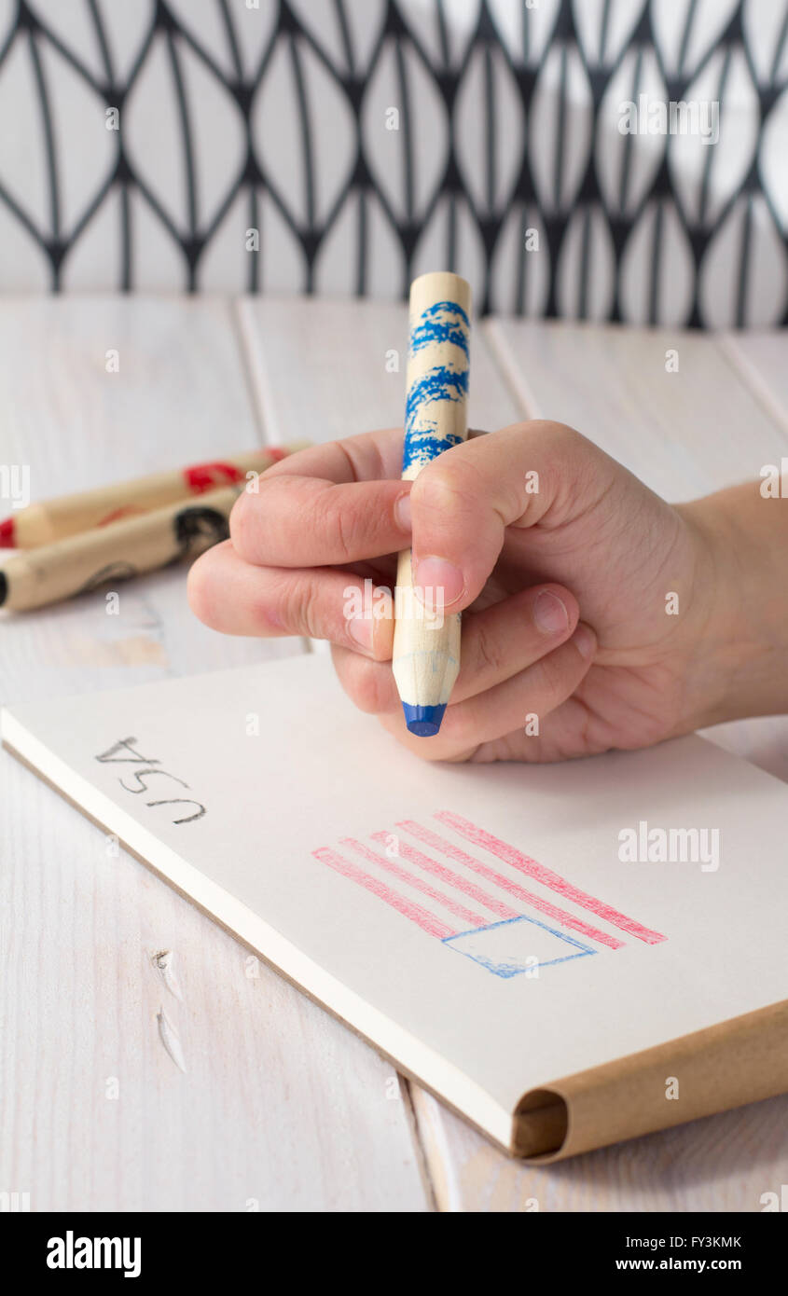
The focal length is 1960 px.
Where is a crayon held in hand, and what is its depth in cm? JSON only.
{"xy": [422, 444], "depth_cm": 46.6}
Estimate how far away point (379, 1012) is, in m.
0.388
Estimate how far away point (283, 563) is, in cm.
47.1
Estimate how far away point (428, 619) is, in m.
0.435
